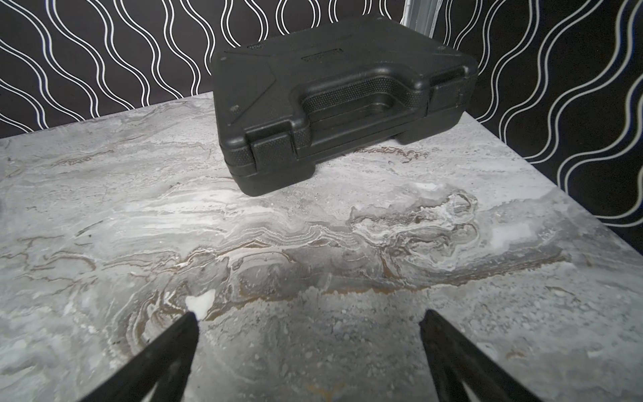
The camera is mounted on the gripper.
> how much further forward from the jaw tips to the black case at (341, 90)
0.170 m
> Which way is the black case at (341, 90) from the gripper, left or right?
right
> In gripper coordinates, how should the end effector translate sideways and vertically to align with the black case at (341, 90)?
right by 0.026 m, up by 0.077 m
